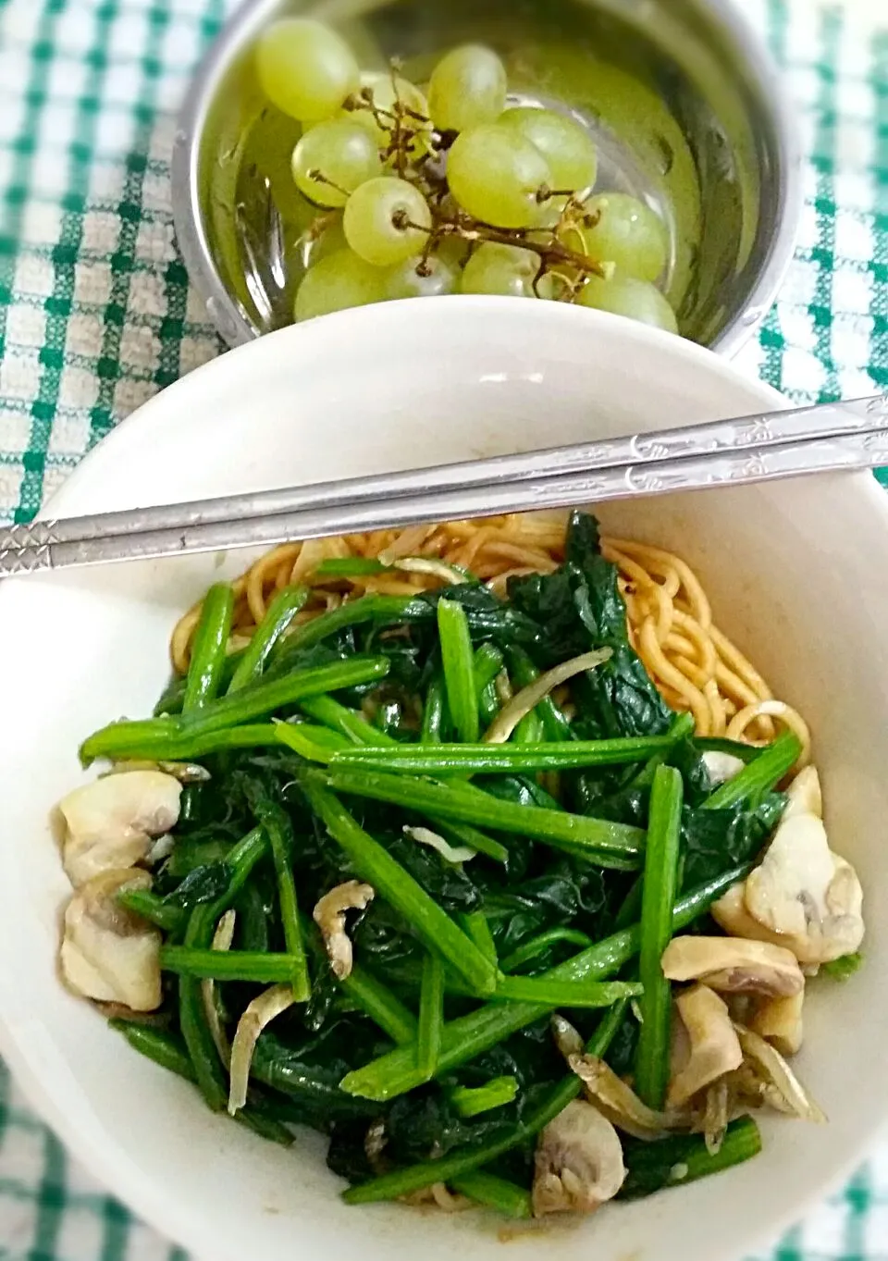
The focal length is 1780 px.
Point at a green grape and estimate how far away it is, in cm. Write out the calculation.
Location: (305, 68)
Edge pixels: (266, 28), (340, 106)
Size in pixels = sqrt((340 - 266)^2 + (106 - 28)^2) = 108 px
Actual size ≈ 2.5 cm
Depth = focal length * actual size / size in pixels = 1780 * 2.5 / 108 = 41.2 cm
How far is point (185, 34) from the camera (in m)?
0.479
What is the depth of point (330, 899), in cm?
33.0
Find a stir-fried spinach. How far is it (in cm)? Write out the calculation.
Location: (432, 886)
Edge pixels: (311, 1124), (593, 518)
Size in pixels = sqrt((593 - 311)^2 + (1124 - 518)^2) = 668 px
Actual size ≈ 12.6 cm
Depth = focal length * actual size / size in pixels = 1780 * 12.6 / 668 = 33.6 cm
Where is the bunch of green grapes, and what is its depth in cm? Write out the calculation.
Location: (450, 188)
Edge pixels: (260, 82), (672, 313)
Size in pixels = sqrt((672 - 260)^2 + (313 - 82)^2) = 472 px
Actual size ≈ 10.6 cm
Depth = focal length * actual size / size in pixels = 1780 * 10.6 / 472 = 40.0 cm
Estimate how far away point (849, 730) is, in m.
0.352
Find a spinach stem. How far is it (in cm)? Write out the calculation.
Location: (523, 1014)
Edge pixels: (352, 1094), (749, 871)
Size in pixels = sqrt((749 - 352)^2 + (1094 - 871)^2) = 455 px
Actual size ≈ 8.4 cm
Depth = focal length * actual size / size in pixels = 1780 * 8.4 / 455 = 32.9 cm
